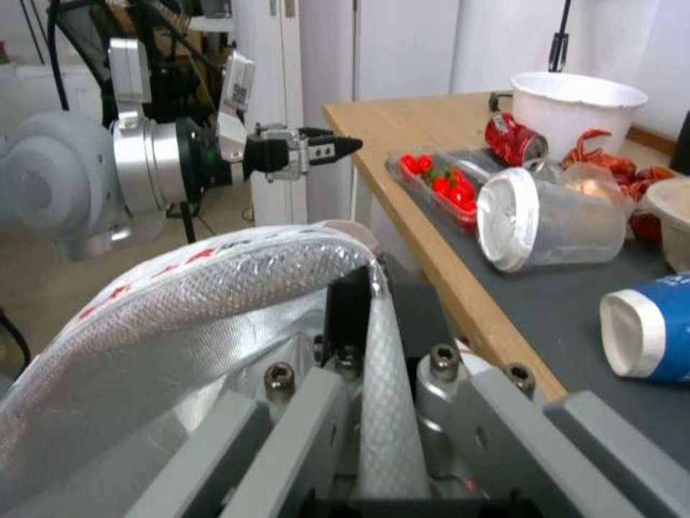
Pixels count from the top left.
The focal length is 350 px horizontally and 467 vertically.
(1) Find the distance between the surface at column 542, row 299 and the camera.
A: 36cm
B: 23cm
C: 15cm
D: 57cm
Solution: A: 36cm
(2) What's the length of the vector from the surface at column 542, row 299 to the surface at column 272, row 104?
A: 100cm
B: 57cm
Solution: A: 100cm
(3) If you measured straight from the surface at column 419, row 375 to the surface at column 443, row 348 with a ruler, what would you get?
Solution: 1cm
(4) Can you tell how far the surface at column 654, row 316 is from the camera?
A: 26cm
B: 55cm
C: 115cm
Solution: A: 26cm
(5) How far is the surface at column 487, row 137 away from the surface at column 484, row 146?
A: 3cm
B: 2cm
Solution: A: 3cm
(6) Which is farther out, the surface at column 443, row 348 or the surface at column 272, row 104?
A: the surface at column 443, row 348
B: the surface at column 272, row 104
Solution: B: the surface at column 272, row 104
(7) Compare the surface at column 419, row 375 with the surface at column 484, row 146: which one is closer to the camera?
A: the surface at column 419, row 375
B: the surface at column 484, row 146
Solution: A: the surface at column 419, row 375
